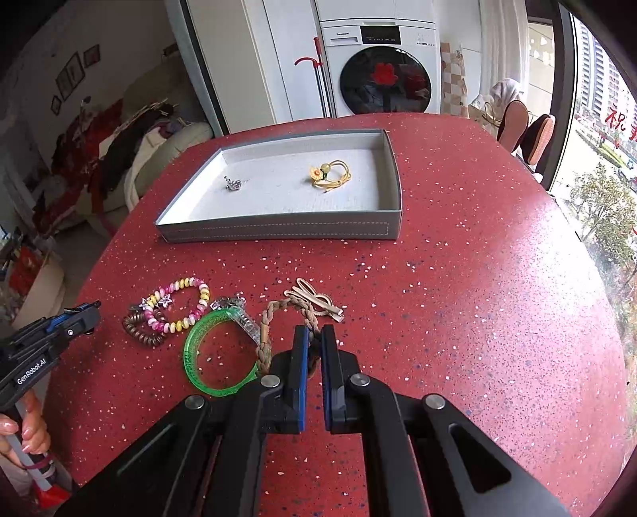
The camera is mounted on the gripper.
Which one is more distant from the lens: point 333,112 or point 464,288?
That's point 333,112.
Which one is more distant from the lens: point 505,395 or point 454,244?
That's point 454,244.
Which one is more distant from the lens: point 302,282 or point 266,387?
That's point 302,282.
